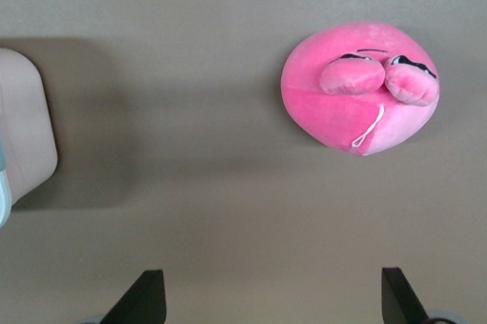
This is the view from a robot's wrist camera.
Question: Before I pick it up, is the hot-pink plush toy wider than 0.12 meters? Reply YES or NO.
Answer: YES.

